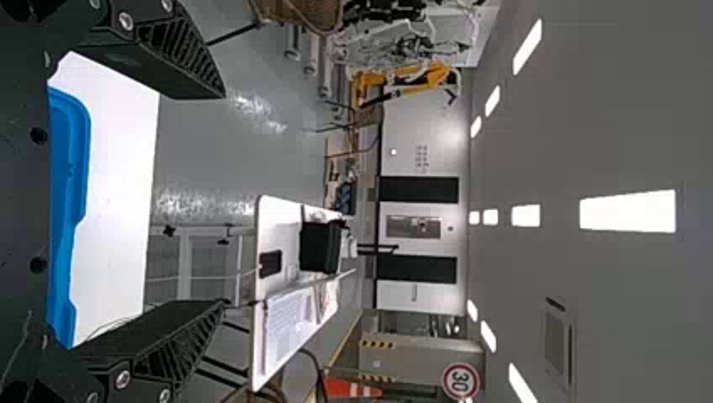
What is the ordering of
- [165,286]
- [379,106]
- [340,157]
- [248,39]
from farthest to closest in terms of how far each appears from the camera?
[340,157], [379,106], [248,39], [165,286]

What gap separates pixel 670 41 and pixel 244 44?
2.747 metres

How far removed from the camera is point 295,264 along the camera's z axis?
4.681ft

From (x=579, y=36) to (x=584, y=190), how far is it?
5.130ft

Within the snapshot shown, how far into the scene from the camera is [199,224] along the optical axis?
201.7cm

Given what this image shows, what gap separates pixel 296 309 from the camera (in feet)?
4.738

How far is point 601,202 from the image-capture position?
118.72 inches

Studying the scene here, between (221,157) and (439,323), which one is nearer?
(221,157)

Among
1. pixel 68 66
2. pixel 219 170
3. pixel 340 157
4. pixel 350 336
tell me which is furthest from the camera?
pixel 350 336

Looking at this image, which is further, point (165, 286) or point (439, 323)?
point (439, 323)

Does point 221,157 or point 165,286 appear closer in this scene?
point 165,286

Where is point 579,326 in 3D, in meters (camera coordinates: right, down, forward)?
(2.094, 1.196, 3.399)

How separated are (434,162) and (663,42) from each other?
7487 millimetres

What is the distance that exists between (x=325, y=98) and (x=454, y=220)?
250.98 inches

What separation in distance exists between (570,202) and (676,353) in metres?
1.802

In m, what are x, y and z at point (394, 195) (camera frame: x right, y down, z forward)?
(1.029, -0.125, 10.069)

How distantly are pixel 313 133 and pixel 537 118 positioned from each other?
297.0cm

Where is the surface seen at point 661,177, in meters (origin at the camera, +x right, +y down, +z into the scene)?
(1.961, -0.148, 2.319)

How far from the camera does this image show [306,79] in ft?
12.409

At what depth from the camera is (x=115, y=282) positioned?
492 millimetres

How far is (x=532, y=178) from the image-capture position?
491.0cm

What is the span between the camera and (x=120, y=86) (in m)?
0.492

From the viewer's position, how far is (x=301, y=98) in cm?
364.0
